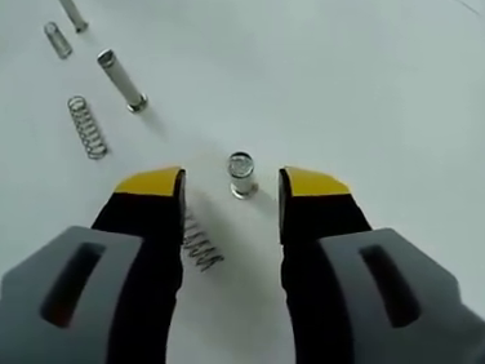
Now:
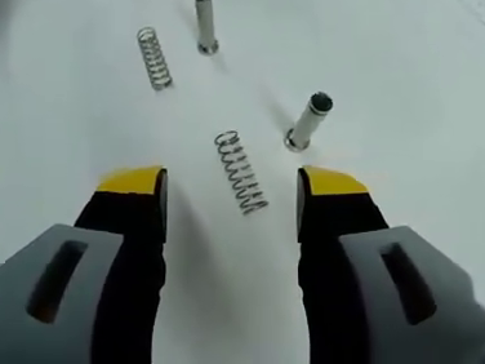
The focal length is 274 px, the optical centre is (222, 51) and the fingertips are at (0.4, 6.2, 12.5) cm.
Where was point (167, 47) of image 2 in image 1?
[98, 111]
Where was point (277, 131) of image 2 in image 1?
[221, 179]
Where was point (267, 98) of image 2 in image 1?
[205, 147]
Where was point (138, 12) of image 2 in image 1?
[68, 78]
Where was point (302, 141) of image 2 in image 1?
[248, 187]
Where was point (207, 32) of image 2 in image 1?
[128, 92]
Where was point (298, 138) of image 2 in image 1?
[241, 188]
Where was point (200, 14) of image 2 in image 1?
[113, 78]
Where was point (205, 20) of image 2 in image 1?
[121, 81]
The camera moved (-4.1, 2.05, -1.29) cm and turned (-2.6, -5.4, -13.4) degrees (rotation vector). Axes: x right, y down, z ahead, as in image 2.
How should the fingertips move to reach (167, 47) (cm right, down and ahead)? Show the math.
In image 1: (98, 111)
Lens distortion: too large to triangulate
Estimated depth ≈ 22.0 cm
Right of the camera = (x - centre x) · depth / focal length = (167 - 222) · 22.0 / 274 = -4.4 cm
Down from the camera = (y - centre y) · depth / focal length = (47 - 51) · 22.0 / 274 = -0.3 cm
From the fingertips = (right, down, depth) - fingertips = (-4.4, -0.3, 22.0) - (0.4, 6.2, 12.5) = (-4.8, -6.5, 9.5) cm
Would the fingertips close on that exact spot? no
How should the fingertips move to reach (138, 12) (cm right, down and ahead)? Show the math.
In image 1: (68, 78)
Lens distortion: too large to triangulate
Estimated depth ≈ 24.6 cm
Right of the camera ≈ -7.8 cm
Down from the camera ≈ -3.7 cm
From the fingertips = (right, down, depth) - fingertips = (-7.8, -3.7, 24.6) - (0.4, 6.2, 12.5) = (-8.2, -9.9, 12.1) cm
Would the fingertips close on that exact spot? no
